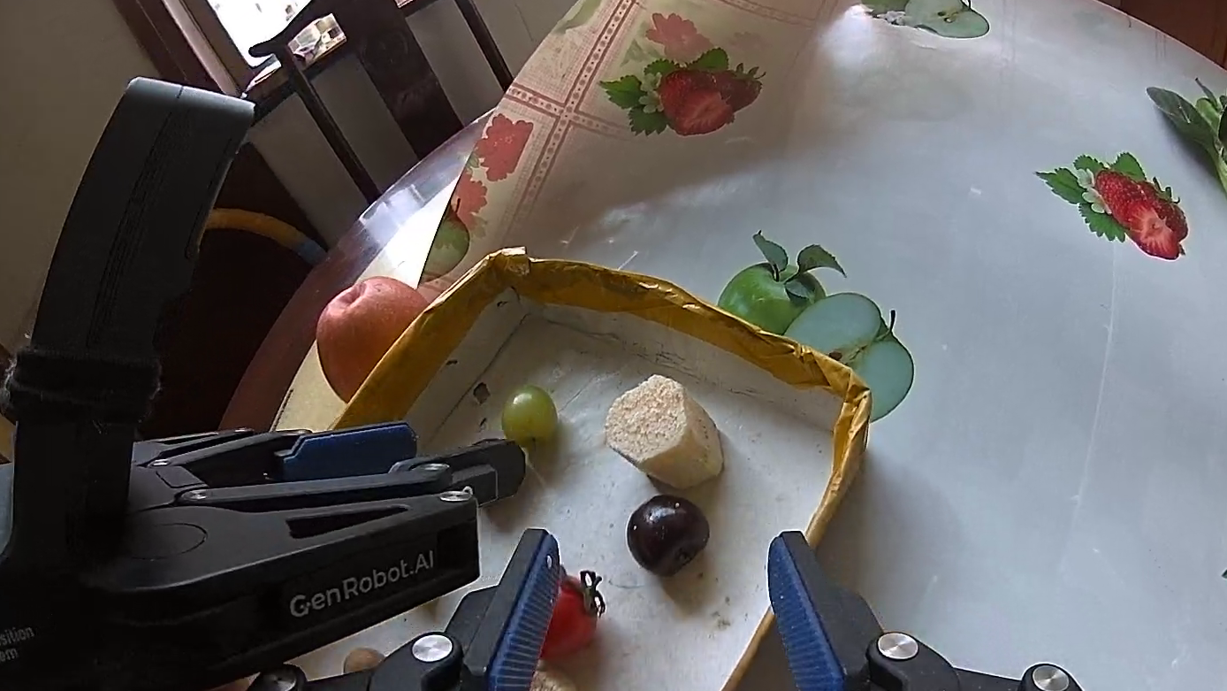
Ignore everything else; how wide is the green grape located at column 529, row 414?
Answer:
Approximately 2.4cm.
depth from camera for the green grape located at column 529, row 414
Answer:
22.5cm from the camera.
